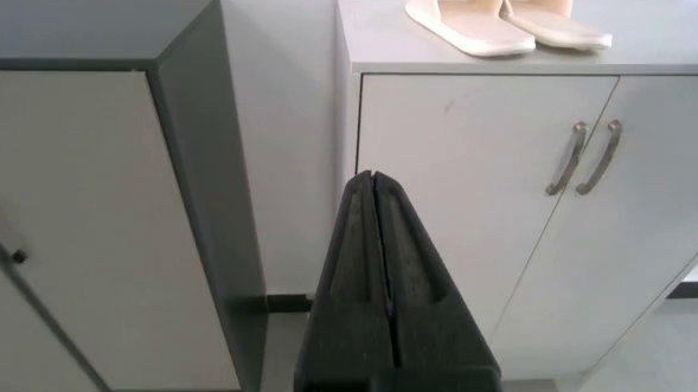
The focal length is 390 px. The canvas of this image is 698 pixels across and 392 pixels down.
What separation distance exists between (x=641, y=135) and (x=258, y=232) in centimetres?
72.4

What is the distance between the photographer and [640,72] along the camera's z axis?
409mm

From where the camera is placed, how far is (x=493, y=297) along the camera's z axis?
2.050 feet

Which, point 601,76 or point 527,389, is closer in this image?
point 601,76

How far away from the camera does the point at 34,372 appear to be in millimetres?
677

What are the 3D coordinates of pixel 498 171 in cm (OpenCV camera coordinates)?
(17.7, -3.0, 46.7)

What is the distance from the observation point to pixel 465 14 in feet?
1.459

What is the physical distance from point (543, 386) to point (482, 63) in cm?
86.3

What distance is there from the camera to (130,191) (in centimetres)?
43.8

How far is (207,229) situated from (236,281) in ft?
0.663

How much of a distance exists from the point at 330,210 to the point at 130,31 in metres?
0.530

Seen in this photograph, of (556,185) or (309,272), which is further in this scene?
(309,272)

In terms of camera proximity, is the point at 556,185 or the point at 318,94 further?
the point at 318,94

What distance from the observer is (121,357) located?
0.661m

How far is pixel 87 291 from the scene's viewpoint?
546 mm

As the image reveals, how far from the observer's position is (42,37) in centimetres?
39.4

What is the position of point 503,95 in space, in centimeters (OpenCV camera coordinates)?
(15.8, -10.4, 40.5)

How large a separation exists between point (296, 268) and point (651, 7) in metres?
0.851

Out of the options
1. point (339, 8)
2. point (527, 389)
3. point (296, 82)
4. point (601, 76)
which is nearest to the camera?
point (601, 76)

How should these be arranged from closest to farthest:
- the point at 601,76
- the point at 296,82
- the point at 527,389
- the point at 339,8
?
the point at 601,76, the point at 339,8, the point at 296,82, the point at 527,389

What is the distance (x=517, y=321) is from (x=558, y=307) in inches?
2.84

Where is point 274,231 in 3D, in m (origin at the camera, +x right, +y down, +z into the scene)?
(-0.175, 0.082, 0.898)

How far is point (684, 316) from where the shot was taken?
45.21 inches
